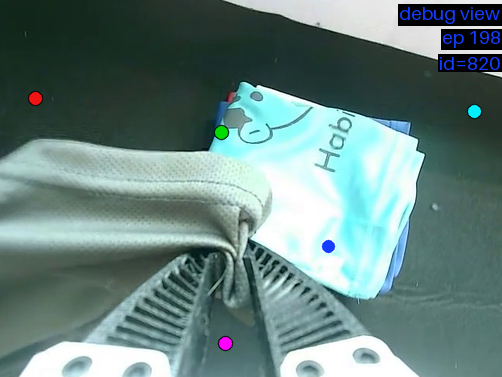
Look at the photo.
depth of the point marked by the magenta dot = 31cm
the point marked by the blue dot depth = 28cm
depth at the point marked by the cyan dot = 47cm
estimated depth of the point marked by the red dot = 34cm
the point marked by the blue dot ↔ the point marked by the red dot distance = 29cm
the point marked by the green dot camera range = 29cm
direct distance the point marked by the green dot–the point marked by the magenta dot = 18cm
